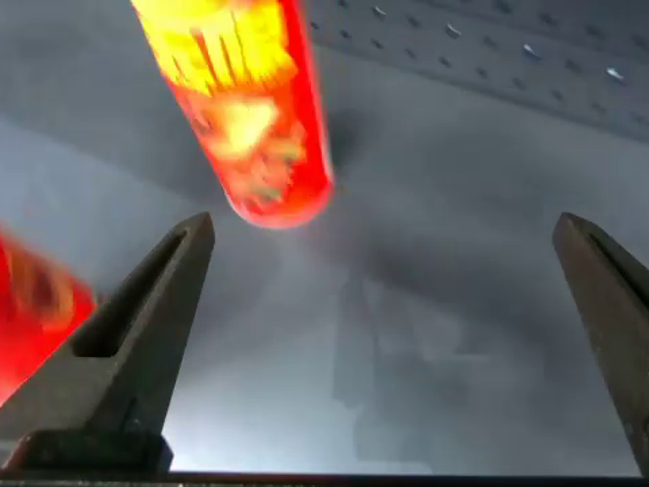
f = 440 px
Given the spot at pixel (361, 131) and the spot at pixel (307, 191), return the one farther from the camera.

the spot at pixel (361, 131)

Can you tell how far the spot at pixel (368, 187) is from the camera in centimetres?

27.1 centimetres

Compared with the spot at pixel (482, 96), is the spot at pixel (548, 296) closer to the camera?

yes

